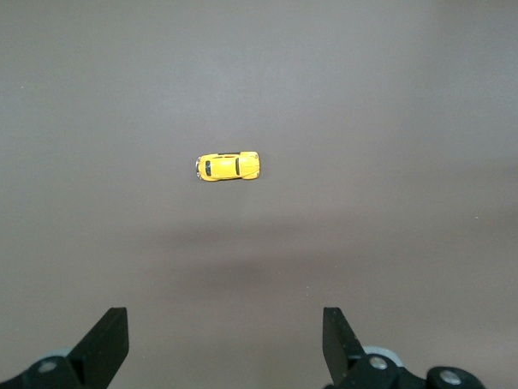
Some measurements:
<question>Straight-line distance, gripper fingertips to the yellow beetle car?
(1) 7.7 inches
(2) 16.2 inches</question>
<answer>2</answer>
